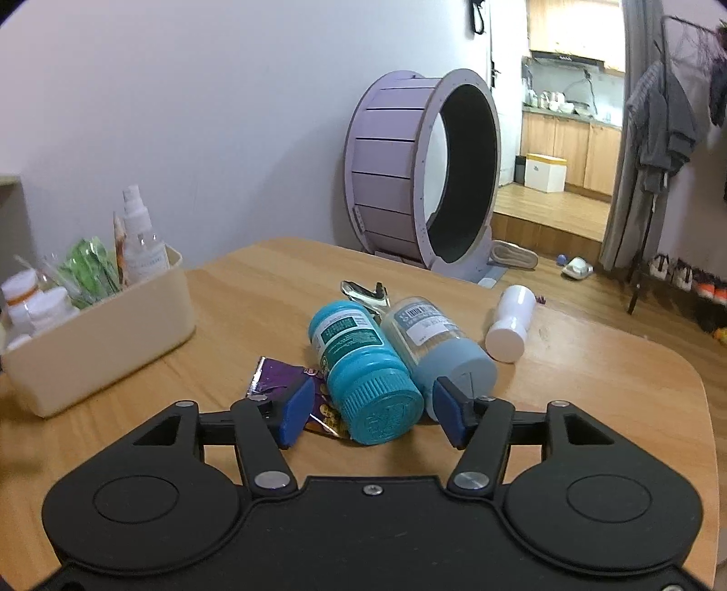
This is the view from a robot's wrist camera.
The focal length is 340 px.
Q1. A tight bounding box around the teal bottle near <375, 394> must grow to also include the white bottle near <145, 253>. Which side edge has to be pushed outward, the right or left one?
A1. left

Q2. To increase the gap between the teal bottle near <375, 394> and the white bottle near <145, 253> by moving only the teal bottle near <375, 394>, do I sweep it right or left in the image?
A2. right

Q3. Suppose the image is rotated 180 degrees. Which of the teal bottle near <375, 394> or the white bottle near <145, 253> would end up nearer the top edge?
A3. the teal bottle

